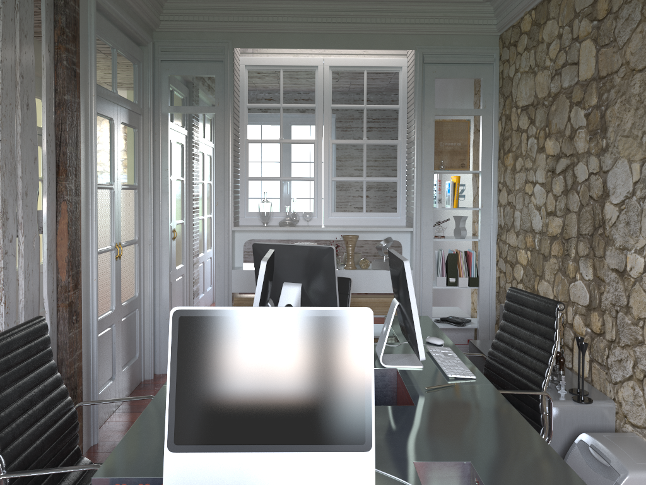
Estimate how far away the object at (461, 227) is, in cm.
473.0
